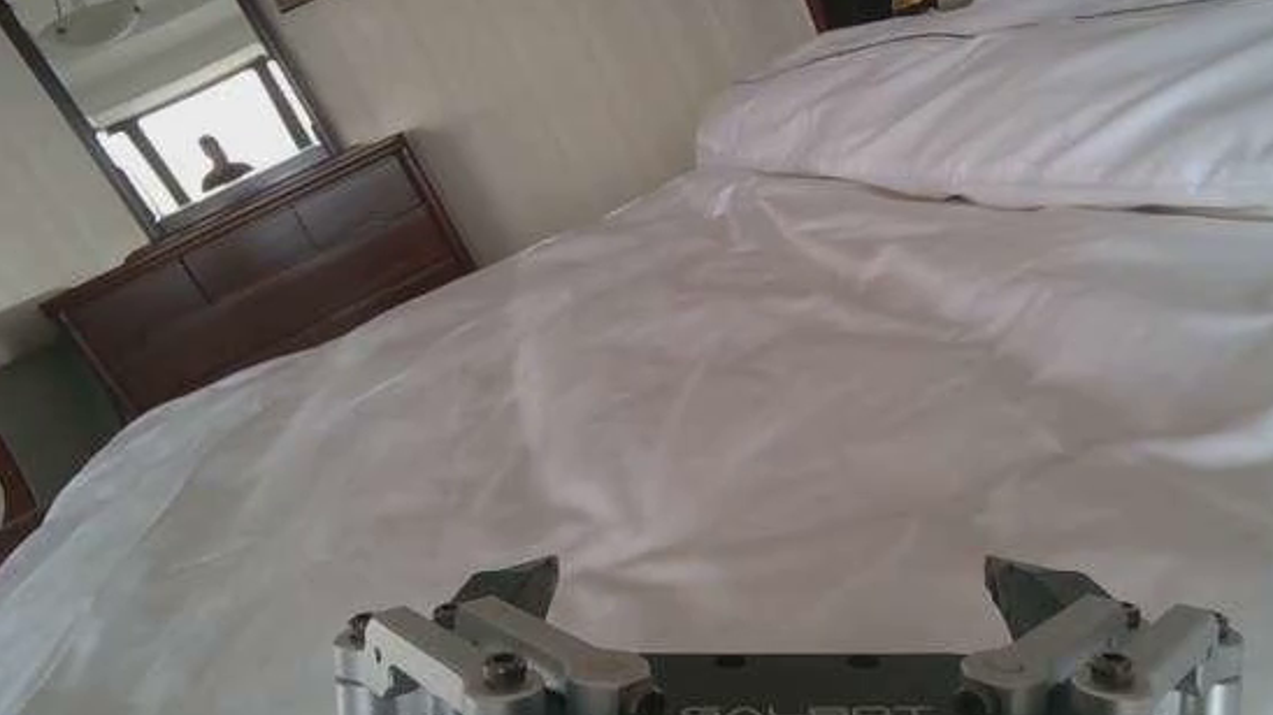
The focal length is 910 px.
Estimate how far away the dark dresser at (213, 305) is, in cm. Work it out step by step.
Real span: about 113.9 cm
Endpoints: (92, 364), (437, 197)
Span in pixels = sqrt((437 - 92)^2 + (364 - 197)^2) = 383 px
Distance = focal length * real span / span in pixels = 910 * 113.9 / 383 = 270.6 cm
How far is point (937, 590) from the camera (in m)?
0.371
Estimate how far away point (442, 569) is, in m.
0.563
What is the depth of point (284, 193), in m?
2.751
